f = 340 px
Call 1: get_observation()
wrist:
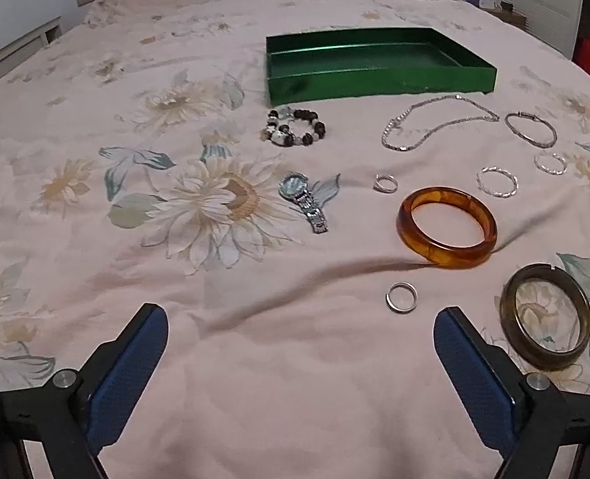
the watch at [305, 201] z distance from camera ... 26.2 cm
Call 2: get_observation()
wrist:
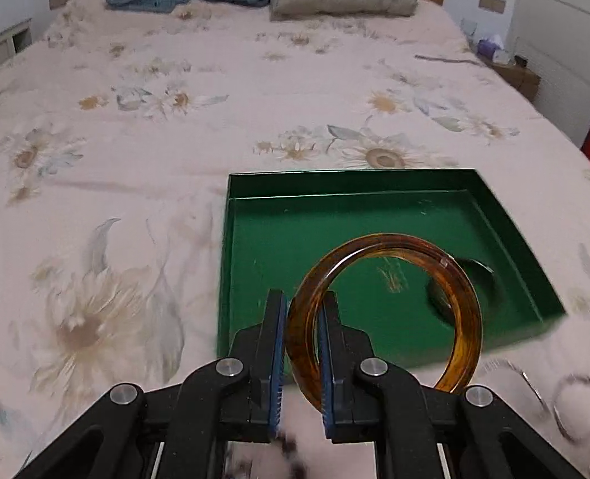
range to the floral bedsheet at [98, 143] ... 44.3 cm
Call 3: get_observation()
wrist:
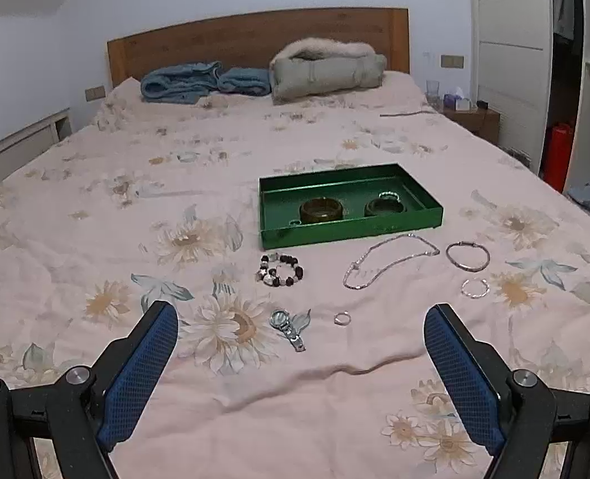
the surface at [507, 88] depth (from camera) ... 149.9 cm
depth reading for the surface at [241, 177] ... 77.2 cm
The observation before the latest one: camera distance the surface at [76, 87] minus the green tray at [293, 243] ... 27.9 cm
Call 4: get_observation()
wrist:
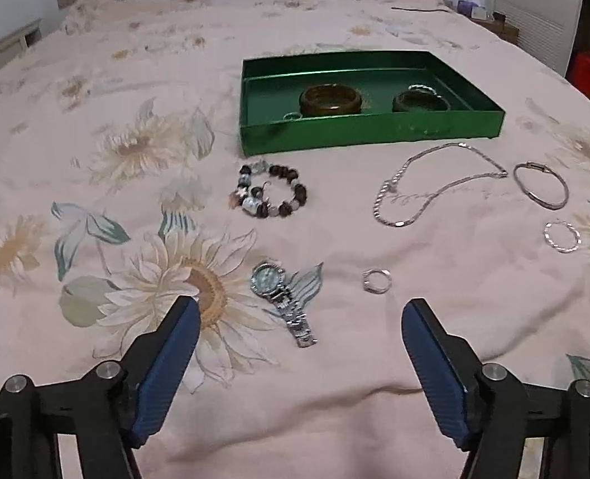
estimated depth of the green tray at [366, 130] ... 32.3 cm
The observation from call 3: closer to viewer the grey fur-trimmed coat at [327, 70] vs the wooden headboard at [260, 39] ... The grey fur-trimmed coat
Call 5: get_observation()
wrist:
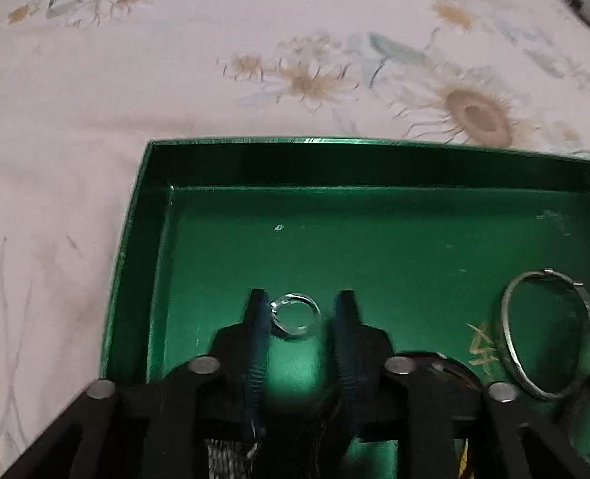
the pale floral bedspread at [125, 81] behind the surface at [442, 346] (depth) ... 6.2 cm
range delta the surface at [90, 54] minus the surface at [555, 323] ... 7.4 cm
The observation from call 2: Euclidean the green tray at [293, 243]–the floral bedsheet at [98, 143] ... 34.8 cm
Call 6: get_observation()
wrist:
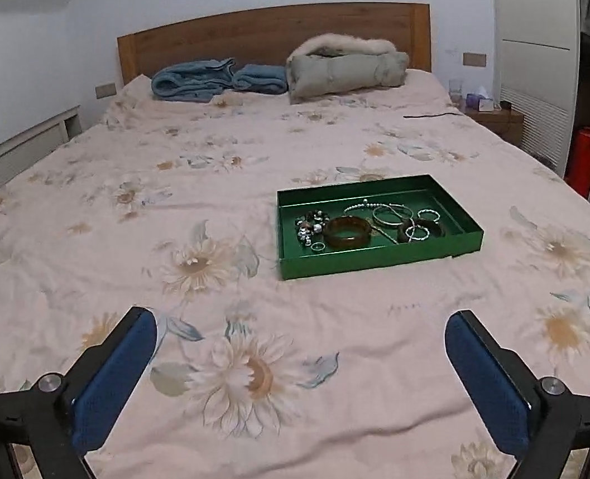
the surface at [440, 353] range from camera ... 32.9 cm
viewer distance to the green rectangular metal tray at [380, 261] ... 45.6 cm
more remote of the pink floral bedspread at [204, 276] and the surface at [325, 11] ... The surface at [325, 11]
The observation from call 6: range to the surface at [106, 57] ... 173.1 cm
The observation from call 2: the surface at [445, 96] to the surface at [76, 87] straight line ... 81.8 cm
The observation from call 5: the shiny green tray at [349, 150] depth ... 14.8 cm
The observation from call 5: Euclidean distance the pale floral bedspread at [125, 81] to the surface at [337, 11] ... 19.6 cm
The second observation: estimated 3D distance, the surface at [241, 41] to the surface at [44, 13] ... 155.4 cm
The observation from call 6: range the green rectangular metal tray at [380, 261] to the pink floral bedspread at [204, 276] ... 24.3 cm
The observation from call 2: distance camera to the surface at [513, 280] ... 30.3 cm
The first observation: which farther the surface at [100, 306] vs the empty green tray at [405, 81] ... The empty green tray at [405, 81]
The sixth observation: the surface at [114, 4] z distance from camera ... 153.7 cm
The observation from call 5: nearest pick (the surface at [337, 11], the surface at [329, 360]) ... The surface at [329, 360]
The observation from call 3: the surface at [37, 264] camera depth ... 51.2 cm
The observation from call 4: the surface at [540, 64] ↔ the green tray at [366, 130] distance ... 59.7 cm
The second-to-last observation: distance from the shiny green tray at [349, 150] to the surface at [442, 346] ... 9.5 cm
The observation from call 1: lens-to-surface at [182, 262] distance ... 22.8 cm
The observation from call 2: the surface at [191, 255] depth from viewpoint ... 31.1 cm
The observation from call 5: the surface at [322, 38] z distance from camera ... 23.2 cm
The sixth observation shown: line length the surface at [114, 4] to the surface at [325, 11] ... 130.9 cm
